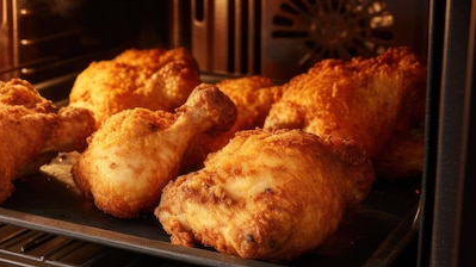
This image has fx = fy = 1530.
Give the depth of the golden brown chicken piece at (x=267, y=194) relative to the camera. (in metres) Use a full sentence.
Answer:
The range from the camera to the golden brown chicken piece at (x=267, y=194) is 0.927m.
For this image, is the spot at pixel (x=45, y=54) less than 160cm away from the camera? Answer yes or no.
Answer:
Yes.
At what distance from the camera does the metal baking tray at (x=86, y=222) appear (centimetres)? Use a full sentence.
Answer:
The distance from the camera to the metal baking tray at (x=86, y=222) is 102.2cm.
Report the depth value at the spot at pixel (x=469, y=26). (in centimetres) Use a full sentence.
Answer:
The distance between the lens and the spot at pixel (x=469, y=26) is 80.6cm.
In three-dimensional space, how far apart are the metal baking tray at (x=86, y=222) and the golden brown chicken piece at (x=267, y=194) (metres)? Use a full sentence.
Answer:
Between the metal baking tray at (x=86, y=222) and the golden brown chicken piece at (x=267, y=194), the distance is 0.147m.
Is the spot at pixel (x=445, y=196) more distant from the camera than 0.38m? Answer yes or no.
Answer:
Yes.
